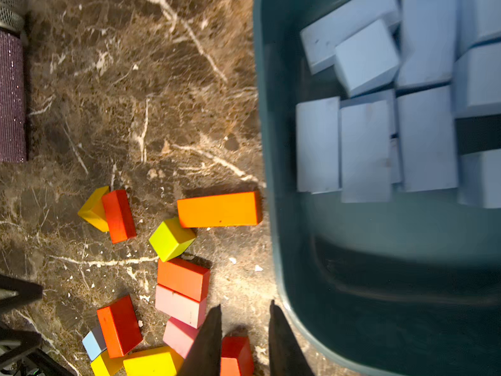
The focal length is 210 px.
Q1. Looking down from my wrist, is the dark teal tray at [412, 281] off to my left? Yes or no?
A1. No.

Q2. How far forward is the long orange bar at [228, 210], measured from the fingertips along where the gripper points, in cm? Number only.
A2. 11.4

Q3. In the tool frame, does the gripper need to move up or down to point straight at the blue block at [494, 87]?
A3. up

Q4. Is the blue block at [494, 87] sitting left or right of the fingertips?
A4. right

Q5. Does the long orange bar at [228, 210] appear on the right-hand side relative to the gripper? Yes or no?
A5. No.

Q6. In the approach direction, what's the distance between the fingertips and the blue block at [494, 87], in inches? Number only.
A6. 2.6

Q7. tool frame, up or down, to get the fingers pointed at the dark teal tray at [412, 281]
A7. down

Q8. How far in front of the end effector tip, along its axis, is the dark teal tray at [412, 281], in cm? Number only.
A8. 5.4

